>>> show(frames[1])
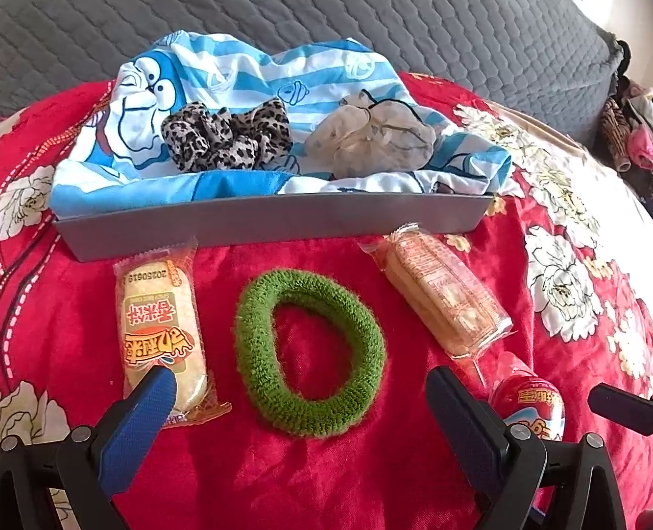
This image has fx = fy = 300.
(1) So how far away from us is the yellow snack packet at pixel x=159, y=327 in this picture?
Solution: 11.8 centimetres
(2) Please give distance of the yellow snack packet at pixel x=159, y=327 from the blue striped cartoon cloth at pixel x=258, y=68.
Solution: 28.2 centimetres
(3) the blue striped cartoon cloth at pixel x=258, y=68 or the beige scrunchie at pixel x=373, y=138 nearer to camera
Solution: The beige scrunchie
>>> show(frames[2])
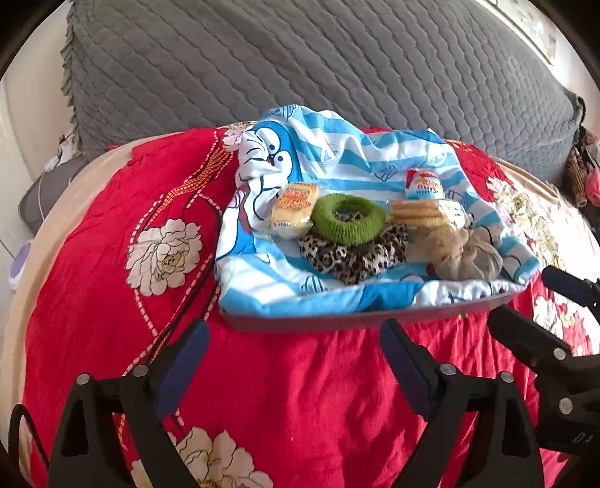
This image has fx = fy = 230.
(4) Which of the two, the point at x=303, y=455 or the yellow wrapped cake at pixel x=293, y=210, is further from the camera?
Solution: The yellow wrapped cake at pixel x=293, y=210
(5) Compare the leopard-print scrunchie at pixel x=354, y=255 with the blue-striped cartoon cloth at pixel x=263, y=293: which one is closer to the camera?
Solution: The blue-striped cartoon cloth
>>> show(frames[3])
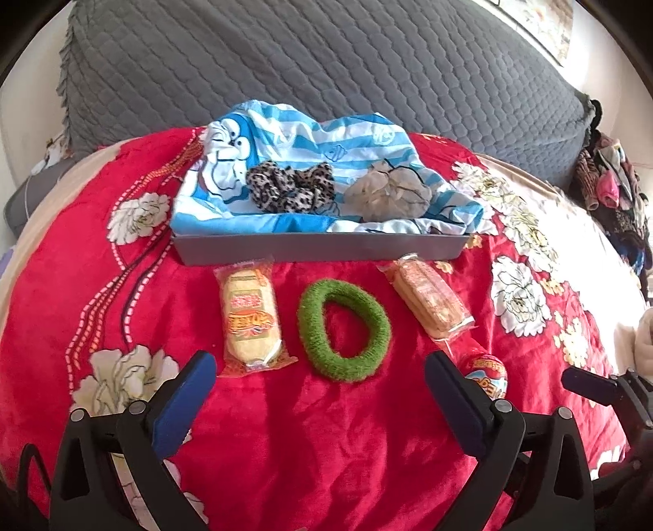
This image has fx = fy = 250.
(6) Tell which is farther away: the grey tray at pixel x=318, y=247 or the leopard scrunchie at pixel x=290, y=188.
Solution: The leopard scrunchie
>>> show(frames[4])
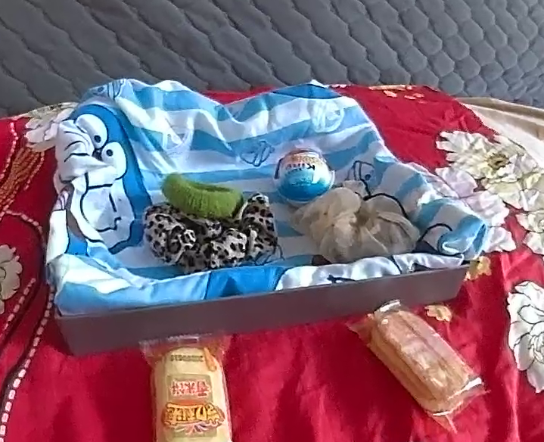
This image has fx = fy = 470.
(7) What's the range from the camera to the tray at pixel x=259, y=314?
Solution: 30.2 centimetres
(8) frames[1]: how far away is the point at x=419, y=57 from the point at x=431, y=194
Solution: 56.1 centimetres
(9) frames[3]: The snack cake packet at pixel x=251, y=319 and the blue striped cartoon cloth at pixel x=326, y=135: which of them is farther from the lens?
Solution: The blue striped cartoon cloth
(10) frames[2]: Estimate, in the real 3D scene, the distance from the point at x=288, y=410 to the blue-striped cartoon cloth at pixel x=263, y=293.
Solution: 8.9 centimetres
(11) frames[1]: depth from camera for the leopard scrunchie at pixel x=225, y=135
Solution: 20.5 centimetres
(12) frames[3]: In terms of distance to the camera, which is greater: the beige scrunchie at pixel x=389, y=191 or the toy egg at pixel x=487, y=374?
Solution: The beige scrunchie
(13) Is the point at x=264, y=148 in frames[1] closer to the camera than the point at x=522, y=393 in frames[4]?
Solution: Yes
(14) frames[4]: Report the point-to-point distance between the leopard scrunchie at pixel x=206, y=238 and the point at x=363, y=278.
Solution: 12.0 centimetres
